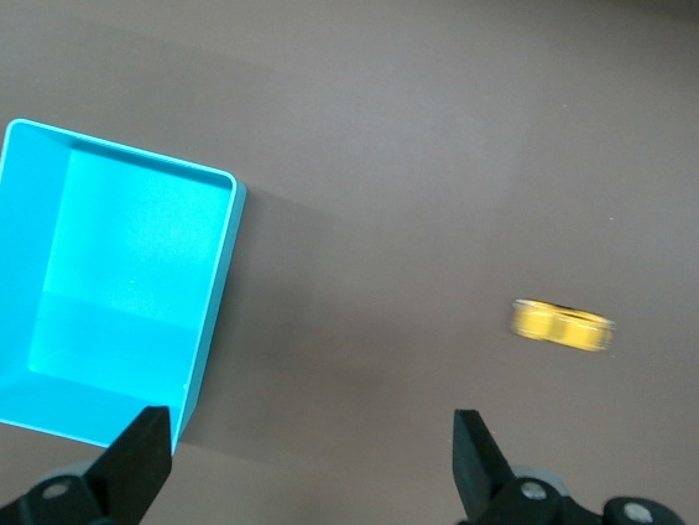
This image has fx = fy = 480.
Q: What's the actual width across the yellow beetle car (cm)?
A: 4.4 centimetres.
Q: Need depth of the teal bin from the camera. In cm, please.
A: 59.6 centimetres.
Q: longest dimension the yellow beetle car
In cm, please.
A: 13.0 centimetres.
